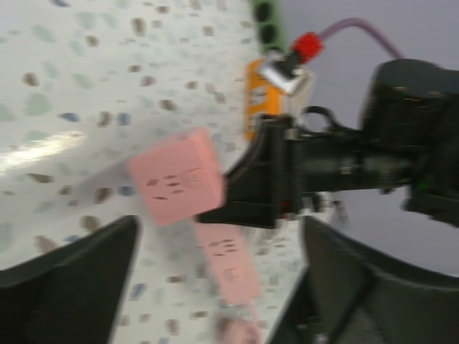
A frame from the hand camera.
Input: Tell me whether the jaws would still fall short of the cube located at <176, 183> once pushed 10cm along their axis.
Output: Nope.
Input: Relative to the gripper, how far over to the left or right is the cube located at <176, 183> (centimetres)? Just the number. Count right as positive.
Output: -3.5
